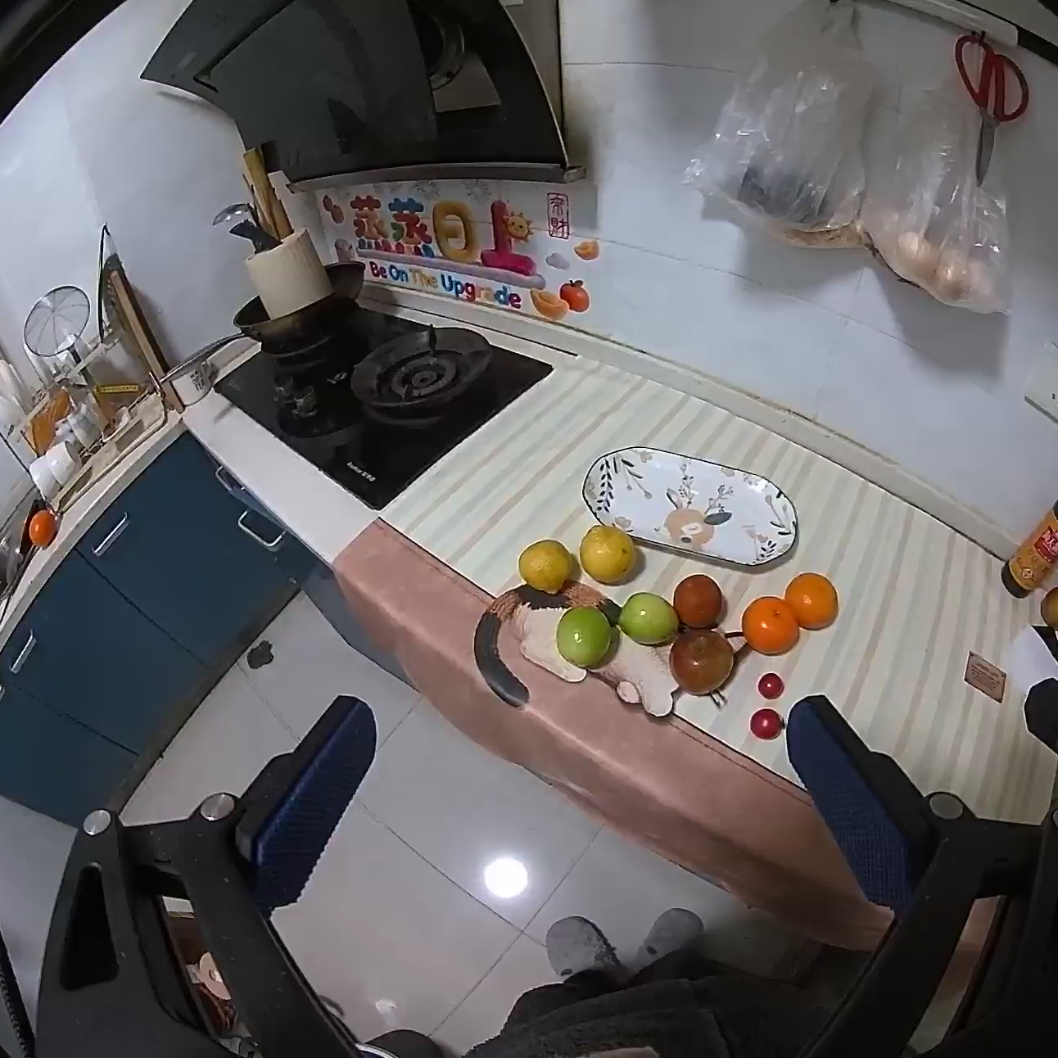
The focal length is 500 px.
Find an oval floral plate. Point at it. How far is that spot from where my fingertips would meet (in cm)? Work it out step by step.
Where the fingertips would meet: pixel (578, 683), depth ≈ 13.1 cm
Oval floral plate: pixel (673, 500), depth ≈ 64.8 cm
Ahead = object depth − fingertip depth = 64.8 − 13.1 = 51.7 cm
Right of the fingertips ≈ 12.4 cm
Down from the fingertips ≈ -10.2 cm
Total distance = √(ahead² + right² + down²) = √(51.7² + 12.4² + (-10.2)²) = 54.1 cm
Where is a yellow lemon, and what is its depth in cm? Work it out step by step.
Location: (545, 562)
Edge pixels: (527, 584), (564, 547)
Size in pixels = √((564 − 527)² + (584 − 547)²) = 52 px
Physical size ≈ 5.8 cm
Depth = focal length × physical size / size in pixels = 500 × 5.8 / 52 = 55.8 cm
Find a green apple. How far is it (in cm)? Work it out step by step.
Location: (650, 618)
Edge pixels: (626, 601), (670, 636)
Size in pixels = √((670 − 626)² + (636 − 601)²) = 56 px
Physical size ≈ 5.8 cm
Depth = focal length × physical size / size in pixels = 500 × 5.8 / 56 = 51.8 cm
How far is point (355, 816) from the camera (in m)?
1.09
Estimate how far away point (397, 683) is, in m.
1.32
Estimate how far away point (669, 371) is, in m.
0.78
